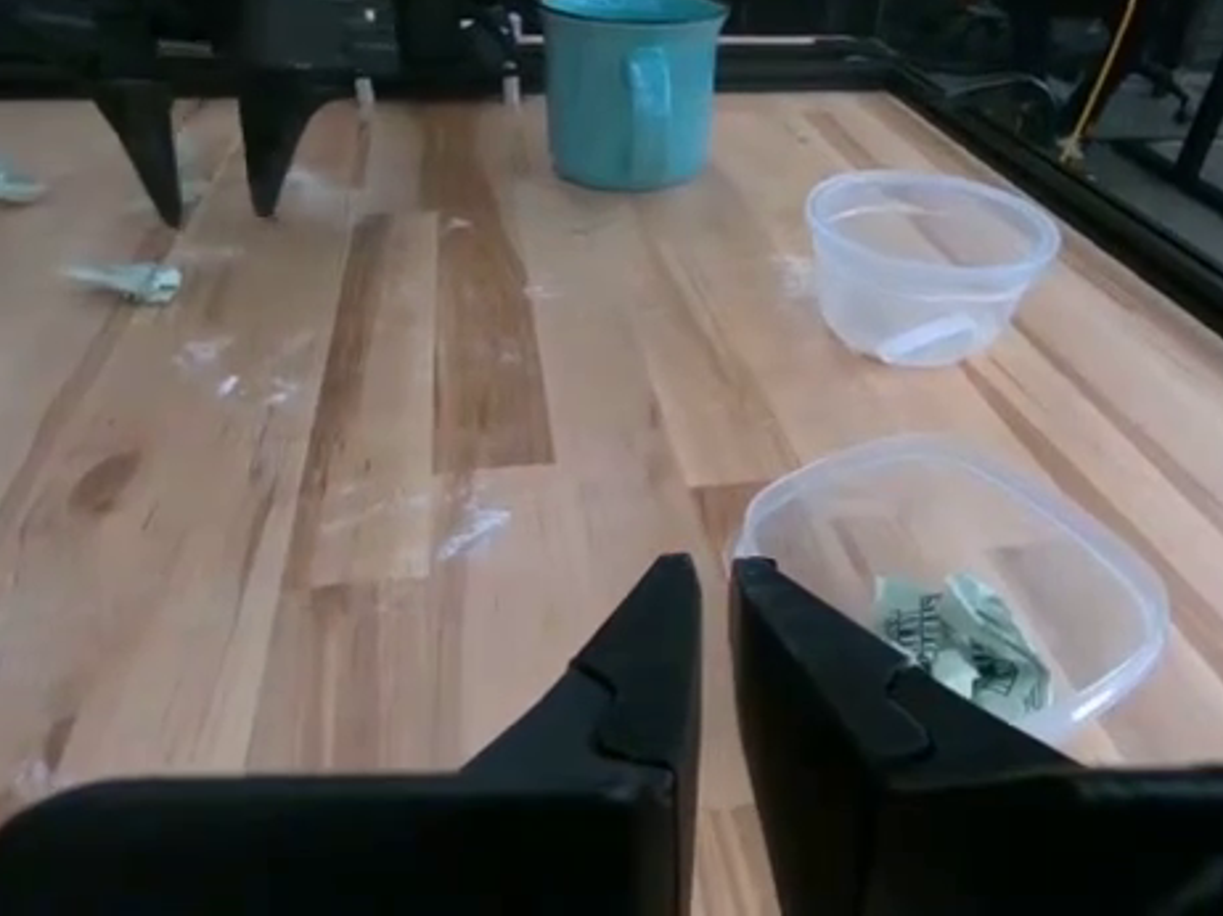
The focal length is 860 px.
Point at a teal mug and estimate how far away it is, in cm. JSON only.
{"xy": [628, 83], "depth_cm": 46.6}
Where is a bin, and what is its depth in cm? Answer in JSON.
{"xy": [946, 599], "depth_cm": 22.2}
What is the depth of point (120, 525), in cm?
27.4
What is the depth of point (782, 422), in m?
0.334
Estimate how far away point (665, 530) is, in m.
0.284
